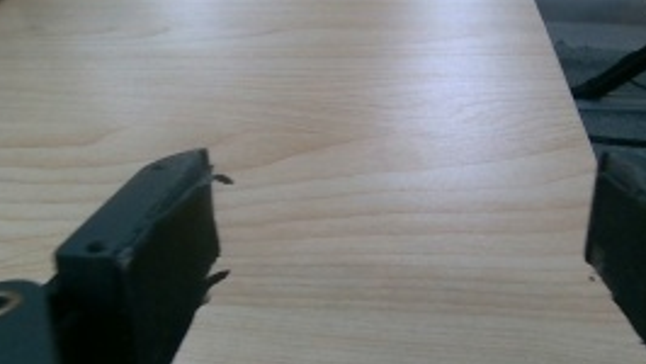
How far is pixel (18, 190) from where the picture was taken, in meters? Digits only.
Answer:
0.209
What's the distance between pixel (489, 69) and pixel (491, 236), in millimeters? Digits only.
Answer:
111
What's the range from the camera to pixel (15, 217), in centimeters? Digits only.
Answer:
19.8
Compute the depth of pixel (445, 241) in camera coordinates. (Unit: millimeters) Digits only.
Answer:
174
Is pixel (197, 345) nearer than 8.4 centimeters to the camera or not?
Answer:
No.
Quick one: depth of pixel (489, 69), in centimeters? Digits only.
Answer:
25.3
